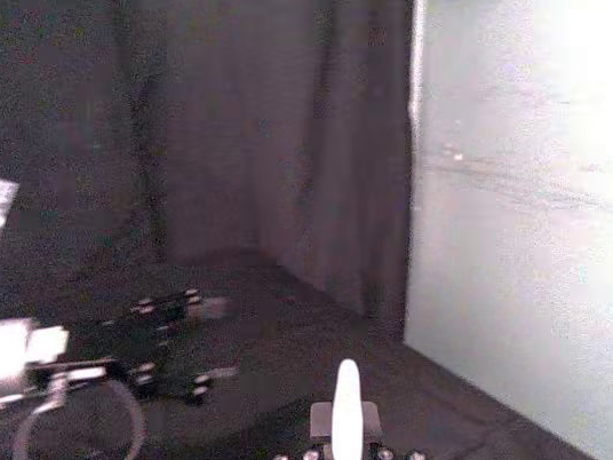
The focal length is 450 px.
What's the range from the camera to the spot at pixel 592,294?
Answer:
65.5 cm.
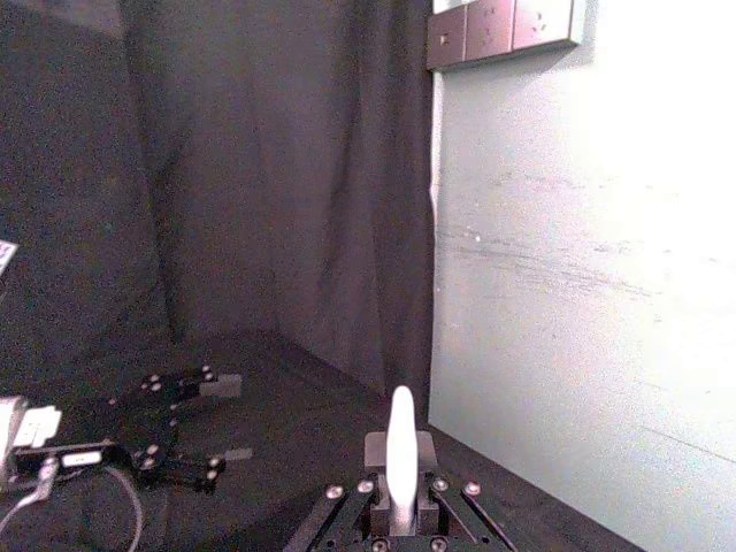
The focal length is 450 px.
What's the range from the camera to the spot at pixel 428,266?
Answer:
88.1 cm.
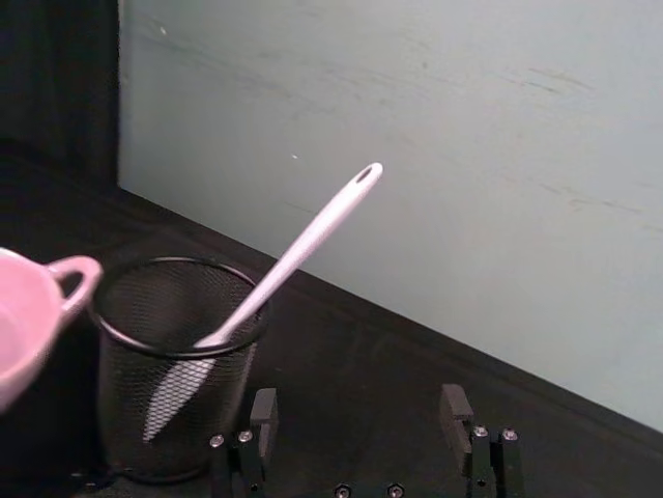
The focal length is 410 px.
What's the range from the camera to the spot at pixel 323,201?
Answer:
78.0 cm.
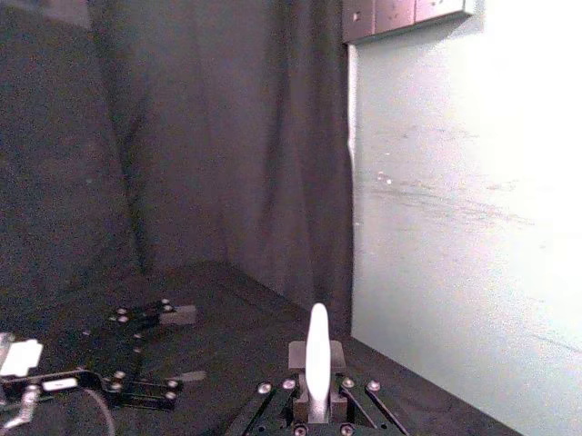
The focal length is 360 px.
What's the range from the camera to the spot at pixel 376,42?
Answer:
75.5 cm.
